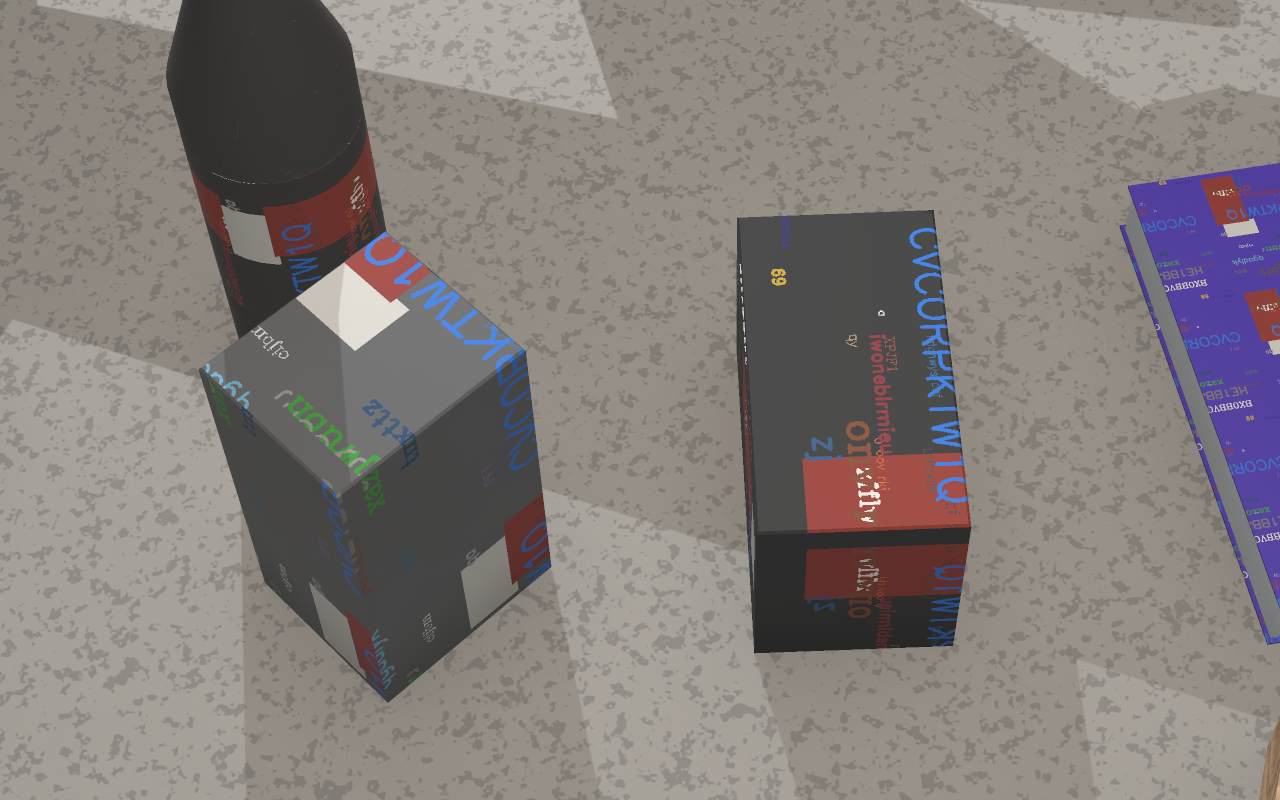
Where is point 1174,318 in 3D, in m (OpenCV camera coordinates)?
(0.188, -0.029, 0.863)

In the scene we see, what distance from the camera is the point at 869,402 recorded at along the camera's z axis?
30.53 inches

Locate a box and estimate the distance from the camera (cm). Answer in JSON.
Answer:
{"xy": [384, 462], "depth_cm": 70.9}

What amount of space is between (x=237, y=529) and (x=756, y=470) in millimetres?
196

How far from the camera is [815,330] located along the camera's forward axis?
2.598 ft

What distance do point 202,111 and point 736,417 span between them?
0.725 feet

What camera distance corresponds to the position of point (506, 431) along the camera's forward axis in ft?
2.464

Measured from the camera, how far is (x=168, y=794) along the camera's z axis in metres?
0.791

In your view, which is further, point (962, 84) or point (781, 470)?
point (962, 84)

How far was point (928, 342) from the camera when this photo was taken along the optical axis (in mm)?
788

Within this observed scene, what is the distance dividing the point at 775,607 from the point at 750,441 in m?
0.057

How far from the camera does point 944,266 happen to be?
2.958 ft

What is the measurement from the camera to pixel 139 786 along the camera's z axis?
31.21 inches

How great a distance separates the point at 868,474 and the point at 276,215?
210mm

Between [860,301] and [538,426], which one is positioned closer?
[860,301]

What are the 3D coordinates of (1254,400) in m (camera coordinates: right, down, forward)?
(0.210, 0.000, 0.835)

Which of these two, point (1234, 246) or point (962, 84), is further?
point (962, 84)

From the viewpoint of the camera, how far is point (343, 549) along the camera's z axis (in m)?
0.730
